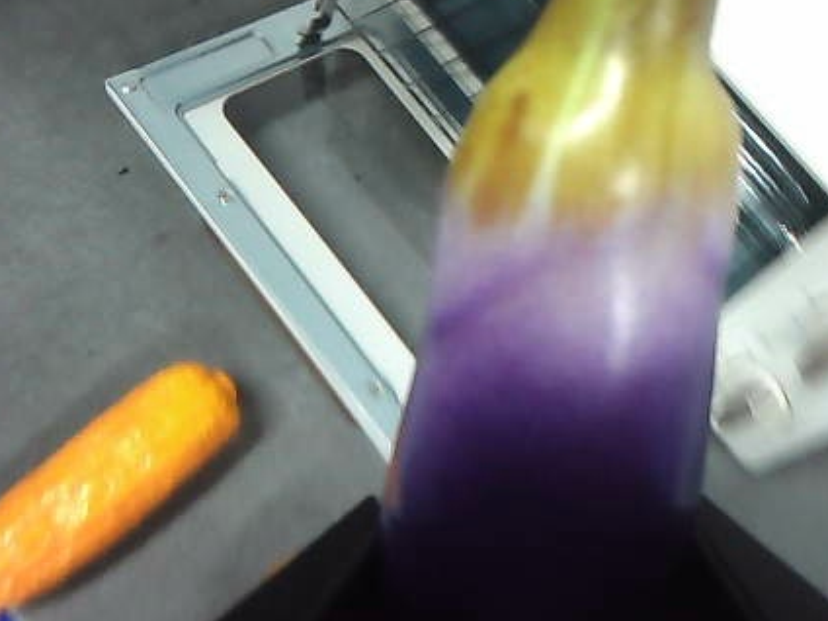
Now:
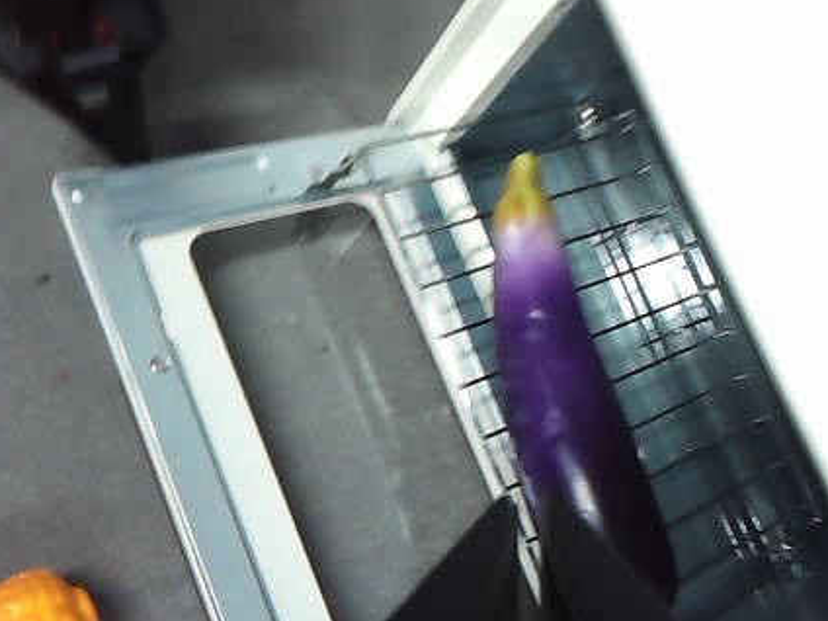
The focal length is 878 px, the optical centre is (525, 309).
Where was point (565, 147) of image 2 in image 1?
out of view
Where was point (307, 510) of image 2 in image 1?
[379, 301]
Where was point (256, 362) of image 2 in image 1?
[306, 199]
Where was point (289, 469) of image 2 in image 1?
[356, 273]
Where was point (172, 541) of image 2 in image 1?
[280, 340]
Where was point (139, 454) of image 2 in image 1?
[235, 282]
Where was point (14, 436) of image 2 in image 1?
[138, 286]
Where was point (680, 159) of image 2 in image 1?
out of view
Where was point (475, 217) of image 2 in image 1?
[446, 33]
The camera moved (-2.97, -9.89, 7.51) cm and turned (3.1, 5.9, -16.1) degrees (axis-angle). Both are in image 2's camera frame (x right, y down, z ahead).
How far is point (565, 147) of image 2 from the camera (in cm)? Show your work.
Match in image 1: out of view, so can't triangulate
Estimated depth: about 46.4 cm
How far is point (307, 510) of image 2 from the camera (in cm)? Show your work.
Match in image 1: (379, 301)
Lens distortion: small
Without the rotation = (379, 301) rotated by (-3.1, -5.9, 16.1) degrees = (287, 294)
Parallax in y = 294 - 510 = -216 px
Pixels from centre = 294 - 309 = -15 px
Depth = (focal length * move down - pixels from centre * move ahead) / parallax = (878 * (-9.89) - (-15) * 7.51) / (-216) = (-8683.42 - (-112.65)) / (-216) = -8570.77 / (-216) = 39.7 cm
